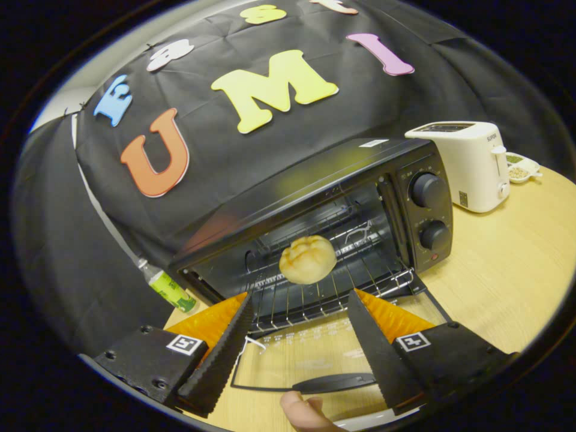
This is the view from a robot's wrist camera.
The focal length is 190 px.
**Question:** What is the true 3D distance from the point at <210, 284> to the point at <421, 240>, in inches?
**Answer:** Close to 10.2 inches.

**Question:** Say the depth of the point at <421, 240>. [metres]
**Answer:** The point at <421, 240> sits about 0.169 metres away.

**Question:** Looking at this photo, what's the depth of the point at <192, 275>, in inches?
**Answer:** About 8.0 inches.

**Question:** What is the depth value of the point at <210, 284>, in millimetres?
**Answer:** 223 millimetres or so.

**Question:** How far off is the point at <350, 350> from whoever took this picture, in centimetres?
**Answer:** 15.8 centimetres or so.

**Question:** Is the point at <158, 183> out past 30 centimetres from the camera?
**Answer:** Yes

